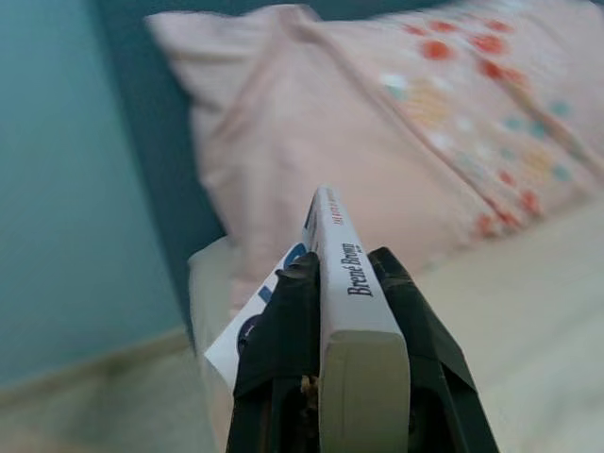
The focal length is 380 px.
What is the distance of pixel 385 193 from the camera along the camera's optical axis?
1.414ft

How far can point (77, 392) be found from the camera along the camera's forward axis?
842 mm

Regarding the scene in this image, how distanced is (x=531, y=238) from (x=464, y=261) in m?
0.121

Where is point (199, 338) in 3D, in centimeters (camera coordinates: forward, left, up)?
(49.6, 13.4, -15.1)

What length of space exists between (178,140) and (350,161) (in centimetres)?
23.8

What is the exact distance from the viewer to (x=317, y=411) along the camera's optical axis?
65mm

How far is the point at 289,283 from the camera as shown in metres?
0.083

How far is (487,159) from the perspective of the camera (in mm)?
472

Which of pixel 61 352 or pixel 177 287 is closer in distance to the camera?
pixel 177 287

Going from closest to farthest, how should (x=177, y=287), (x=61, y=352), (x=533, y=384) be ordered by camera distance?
1. (x=533, y=384)
2. (x=177, y=287)
3. (x=61, y=352)

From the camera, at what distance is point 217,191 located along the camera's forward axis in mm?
454

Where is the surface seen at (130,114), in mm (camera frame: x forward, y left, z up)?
(472, 214, 135)

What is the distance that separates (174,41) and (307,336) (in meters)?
0.412

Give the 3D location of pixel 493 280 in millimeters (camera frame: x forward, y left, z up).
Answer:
(488, -246, -75)

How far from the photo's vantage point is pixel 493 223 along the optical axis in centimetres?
50.4

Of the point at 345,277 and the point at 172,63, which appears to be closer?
the point at 345,277

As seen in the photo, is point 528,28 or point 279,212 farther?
point 528,28

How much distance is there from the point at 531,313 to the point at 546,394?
0.102m

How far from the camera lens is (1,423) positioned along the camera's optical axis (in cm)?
81.2

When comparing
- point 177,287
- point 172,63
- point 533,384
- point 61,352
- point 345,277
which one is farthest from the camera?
point 61,352

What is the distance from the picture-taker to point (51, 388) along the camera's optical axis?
2.663 feet

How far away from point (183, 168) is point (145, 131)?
69 mm

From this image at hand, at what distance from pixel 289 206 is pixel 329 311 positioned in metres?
0.346
